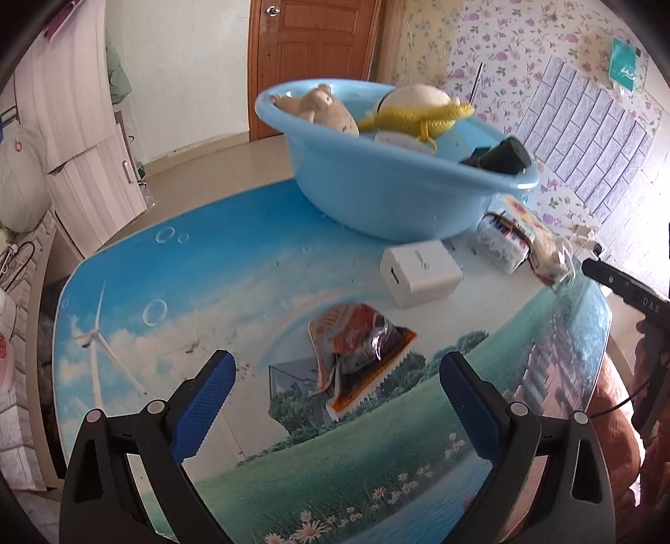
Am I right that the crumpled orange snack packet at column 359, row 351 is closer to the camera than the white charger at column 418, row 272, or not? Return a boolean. true
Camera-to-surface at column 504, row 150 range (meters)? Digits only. 0.118
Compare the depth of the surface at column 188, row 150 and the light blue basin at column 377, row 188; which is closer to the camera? light blue basin at column 377, row 188
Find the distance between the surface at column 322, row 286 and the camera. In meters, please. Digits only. 0.173
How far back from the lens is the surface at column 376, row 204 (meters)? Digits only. 0.160
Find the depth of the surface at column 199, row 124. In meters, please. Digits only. 1.128
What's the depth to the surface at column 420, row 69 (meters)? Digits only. 1.175
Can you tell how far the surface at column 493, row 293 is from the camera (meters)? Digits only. 0.186
